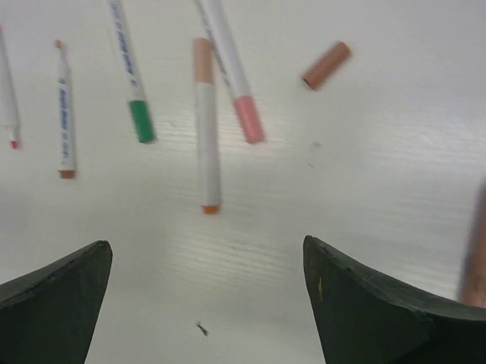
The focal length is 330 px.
lateral delta fingertips to the white pen barrel at 214,20
[cm] Reply in plain English.
0.4 centimeters right to line up with the white pen barrel at 214,20.
Is the brown cap at 338,54 left or right of the robot hand? Tell me briefly.
Right, as far as I can tell.
How far does the arm still need to advance before the fingertips are even with the brown cap at 338,54? [cm] Tell me briefly.
About 12.0 centimeters.
